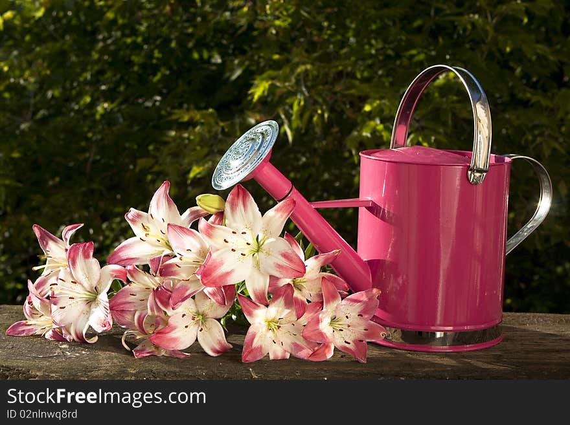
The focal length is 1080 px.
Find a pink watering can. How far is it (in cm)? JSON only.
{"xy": [414, 226], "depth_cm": 125.7}
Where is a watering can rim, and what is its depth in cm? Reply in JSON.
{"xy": [413, 162], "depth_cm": 125.1}
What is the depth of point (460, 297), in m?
1.27
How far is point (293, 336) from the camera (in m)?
1.24
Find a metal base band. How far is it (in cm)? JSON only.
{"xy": [442, 339], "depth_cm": 127.9}
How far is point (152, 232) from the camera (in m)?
1.28
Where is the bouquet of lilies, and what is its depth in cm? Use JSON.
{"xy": [200, 285], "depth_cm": 121.7}
